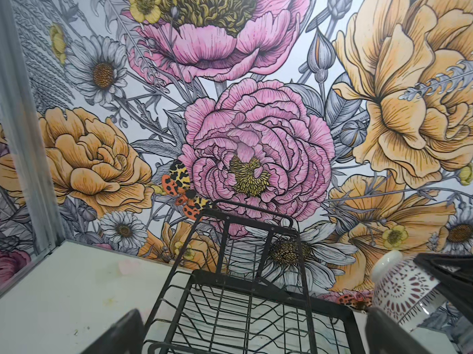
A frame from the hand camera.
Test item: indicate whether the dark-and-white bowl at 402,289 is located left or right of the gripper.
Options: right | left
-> right
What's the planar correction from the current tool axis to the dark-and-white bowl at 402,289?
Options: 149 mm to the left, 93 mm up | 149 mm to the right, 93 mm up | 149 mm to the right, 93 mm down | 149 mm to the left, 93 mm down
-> 149 mm to the right, 93 mm down
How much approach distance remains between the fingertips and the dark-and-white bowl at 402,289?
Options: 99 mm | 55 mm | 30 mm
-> 99 mm
